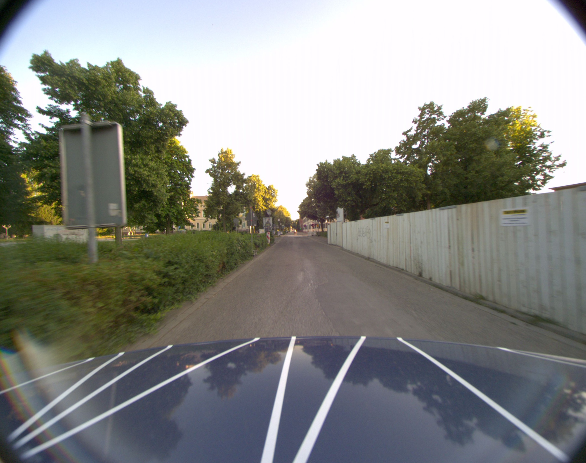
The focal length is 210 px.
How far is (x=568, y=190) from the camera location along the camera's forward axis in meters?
42.9

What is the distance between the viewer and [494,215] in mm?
3867

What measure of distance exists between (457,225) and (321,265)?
5903mm

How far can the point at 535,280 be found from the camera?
3.26 meters

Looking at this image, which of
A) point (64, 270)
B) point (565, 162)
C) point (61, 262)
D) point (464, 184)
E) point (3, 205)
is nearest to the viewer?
point (64, 270)

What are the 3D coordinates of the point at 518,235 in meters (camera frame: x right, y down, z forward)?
(3.80, 0.03, 3.49)

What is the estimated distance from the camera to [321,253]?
14.6 meters

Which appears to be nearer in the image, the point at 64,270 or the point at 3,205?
the point at 64,270

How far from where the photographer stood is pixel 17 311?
1744 mm

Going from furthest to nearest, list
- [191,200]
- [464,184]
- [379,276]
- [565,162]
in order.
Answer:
[191,200] → [464,184] → [565,162] → [379,276]

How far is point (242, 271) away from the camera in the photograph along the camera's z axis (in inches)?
344

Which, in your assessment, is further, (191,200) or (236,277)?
(191,200)

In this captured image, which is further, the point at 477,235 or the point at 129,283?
the point at 477,235

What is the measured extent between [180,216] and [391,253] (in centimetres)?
2719

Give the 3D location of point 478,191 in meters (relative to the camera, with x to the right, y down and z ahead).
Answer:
(18.33, -4.23, 20.49)

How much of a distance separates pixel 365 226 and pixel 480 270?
692cm

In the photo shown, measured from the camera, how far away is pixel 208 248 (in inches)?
240

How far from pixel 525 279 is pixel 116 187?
666 cm

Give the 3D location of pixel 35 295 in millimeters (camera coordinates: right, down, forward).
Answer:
(-2626, 627, 2088)

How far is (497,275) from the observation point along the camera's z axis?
153 inches

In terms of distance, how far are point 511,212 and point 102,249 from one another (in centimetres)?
1109

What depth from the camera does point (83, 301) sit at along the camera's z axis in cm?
231

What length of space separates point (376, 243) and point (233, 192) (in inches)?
1359
